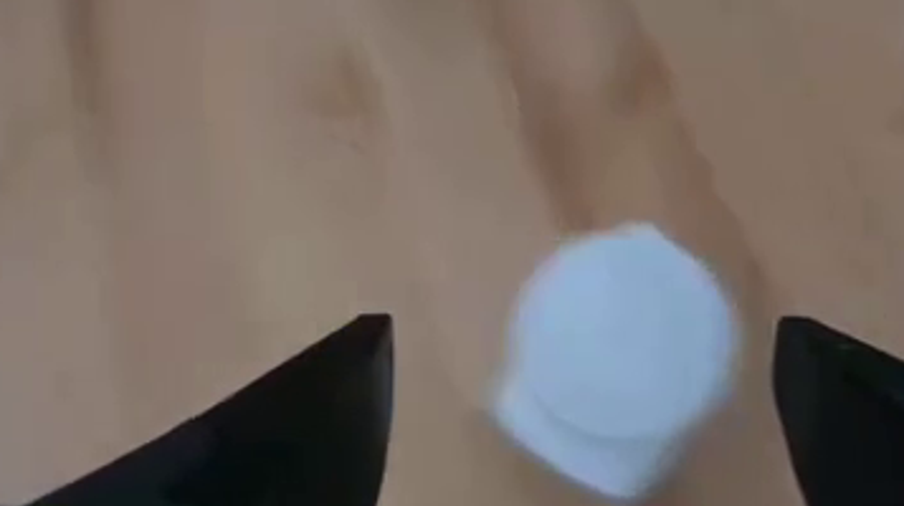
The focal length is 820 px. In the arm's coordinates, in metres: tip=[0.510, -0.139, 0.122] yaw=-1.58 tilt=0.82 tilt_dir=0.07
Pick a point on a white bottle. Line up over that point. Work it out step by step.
White bottle: pixel (619, 363)
Going straight down, the gripper lands at: (602, 424)
Gap right in the picture ≈ 0.004 m
Gap up in the picture ≈ 0.010 m
Picture right, in the arm's axes = (cos(yaw), sin(yaw)) = (cos(-1.58), sin(-1.58)) = (-0.009, -1.000)
Picture up, in the arm's axes = (-sin(yaw), cos(yaw)) = (1.000, -0.009)
Move = gap right * picture right + gap up * picture up = 0.004 * (-0.009, -1.000) + 0.010 * (1.000, -0.009) = (0.010, -0.004) m
Goal = tip + move = (0.510, -0.139) + (0.010, -0.004) = (0.520, -0.143) m
Distance to move = sqrt(0.010^2 + (-0.004)^2) = 0.011 m
Lined up already (within 0.02 m)? 0.011 < 0.02, so yes
